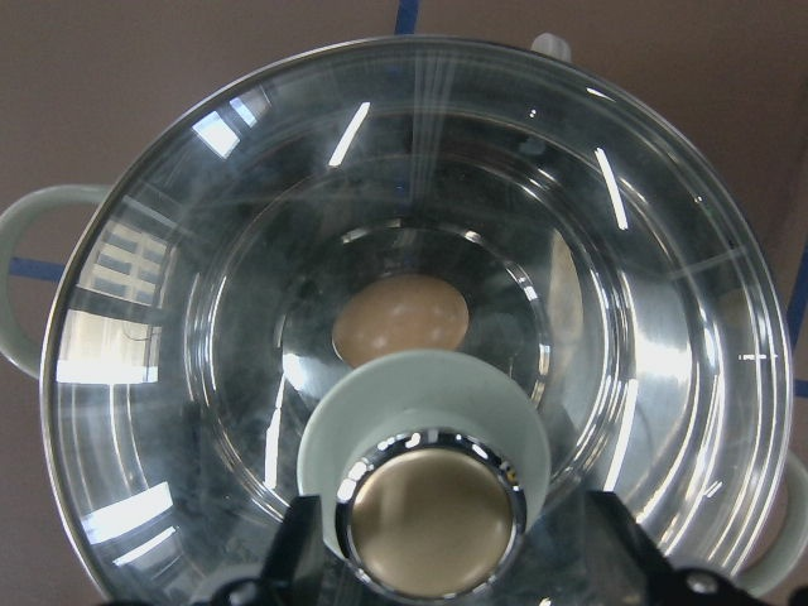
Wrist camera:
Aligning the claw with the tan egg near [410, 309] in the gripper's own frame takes 11 mm to the left and 47 mm up.
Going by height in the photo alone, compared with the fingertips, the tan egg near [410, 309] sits higher.
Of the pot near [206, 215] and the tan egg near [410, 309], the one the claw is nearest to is the tan egg.
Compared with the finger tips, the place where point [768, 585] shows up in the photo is lower.
